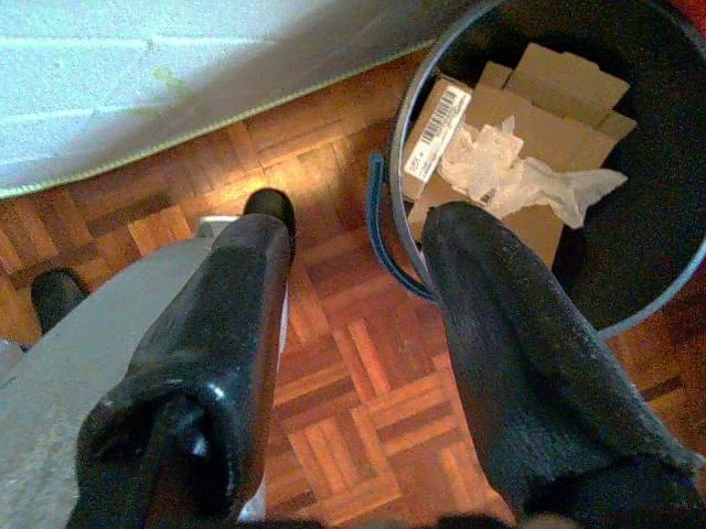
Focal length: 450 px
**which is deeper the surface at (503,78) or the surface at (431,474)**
The surface at (431,474).

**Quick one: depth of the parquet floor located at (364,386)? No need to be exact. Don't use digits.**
Seventy-one centimetres.

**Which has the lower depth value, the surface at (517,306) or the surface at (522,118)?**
The surface at (517,306).

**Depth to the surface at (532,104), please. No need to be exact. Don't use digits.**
Forty-seven centimetres.

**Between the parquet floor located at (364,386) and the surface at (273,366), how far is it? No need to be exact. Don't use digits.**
Sixty-six centimetres.

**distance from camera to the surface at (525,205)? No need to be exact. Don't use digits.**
Forty-nine centimetres.

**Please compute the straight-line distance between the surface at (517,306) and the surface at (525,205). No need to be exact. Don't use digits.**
Forty-seven centimetres.

